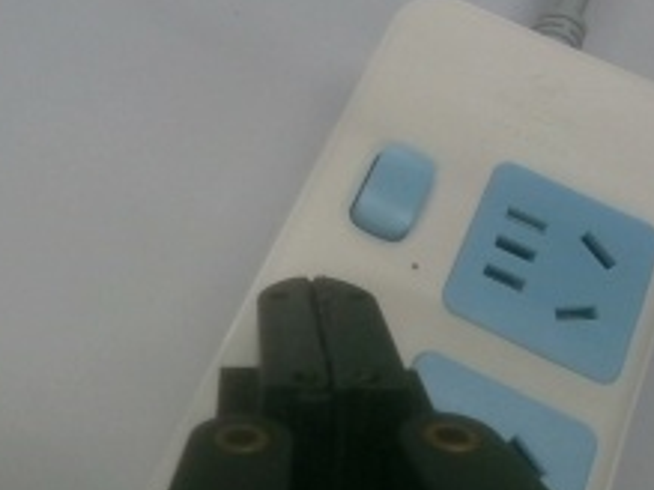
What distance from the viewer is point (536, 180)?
0.445 ft

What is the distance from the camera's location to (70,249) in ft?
0.48

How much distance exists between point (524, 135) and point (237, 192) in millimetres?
65

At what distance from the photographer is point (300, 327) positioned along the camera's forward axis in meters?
0.09

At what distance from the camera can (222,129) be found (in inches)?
6.45

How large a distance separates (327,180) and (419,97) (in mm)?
28

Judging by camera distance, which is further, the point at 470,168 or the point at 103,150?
the point at 103,150

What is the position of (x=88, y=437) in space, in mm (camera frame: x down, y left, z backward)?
(41, 51, -132)

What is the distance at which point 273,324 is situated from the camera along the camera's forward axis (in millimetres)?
88

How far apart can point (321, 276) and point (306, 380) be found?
4.6 cm

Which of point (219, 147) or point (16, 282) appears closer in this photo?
point (16, 282)

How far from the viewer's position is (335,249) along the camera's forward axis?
125 mm

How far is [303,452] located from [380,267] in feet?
0.18

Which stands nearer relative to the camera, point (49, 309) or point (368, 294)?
point (368, 294)

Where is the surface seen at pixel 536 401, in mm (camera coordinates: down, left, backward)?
(28, -37, -118)

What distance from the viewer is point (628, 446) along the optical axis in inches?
5.95

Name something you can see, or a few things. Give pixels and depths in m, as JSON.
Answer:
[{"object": "light blue switch", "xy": [389, 192], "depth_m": 0.129}]

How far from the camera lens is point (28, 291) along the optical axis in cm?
14.1
